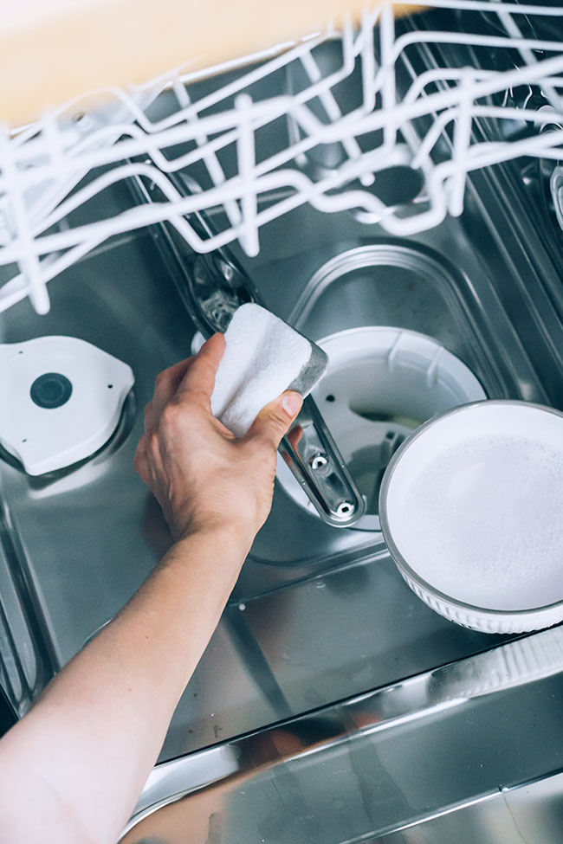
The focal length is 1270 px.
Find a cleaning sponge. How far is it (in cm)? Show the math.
Pixel: (262, 365)
Edges: (220, 419), (291, 329)
Size in pixels = sqrt((291 - 220)^2 + (419 - 329)^2) = 115 px
Physical size: about 7.8 cm
Depth = focal length * physical size / size in pixels = 1270 * 7.8 / 115 = 86.1 cm
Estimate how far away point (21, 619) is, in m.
0.915
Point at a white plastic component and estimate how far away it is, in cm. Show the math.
Pixel: (382, 399)
Edges: (297, 503), (432, 338)
Size in pixels = sqrt((432 - 297)^2 + (503 - 338)^2) = 213 px
Physical size: about 16.3 cm
Depth = focal length * physical size / size in pixels = 1270 * 16.3 / 213 = 97.2 cm
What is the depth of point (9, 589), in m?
0.922
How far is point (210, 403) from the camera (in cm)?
87.2
